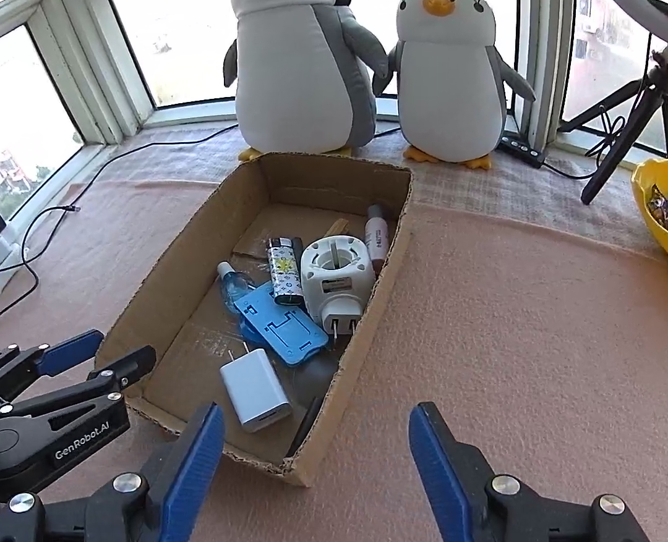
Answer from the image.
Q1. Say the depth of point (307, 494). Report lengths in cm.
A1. 22 centimeters

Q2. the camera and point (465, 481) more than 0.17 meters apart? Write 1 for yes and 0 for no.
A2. 0

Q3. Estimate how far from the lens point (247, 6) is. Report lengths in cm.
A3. 34 centimeters

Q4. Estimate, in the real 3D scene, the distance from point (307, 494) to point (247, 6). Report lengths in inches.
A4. 18 inches

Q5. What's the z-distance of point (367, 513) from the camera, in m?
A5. 0.20 meters

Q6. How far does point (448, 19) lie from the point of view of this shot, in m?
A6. 0.30 meters

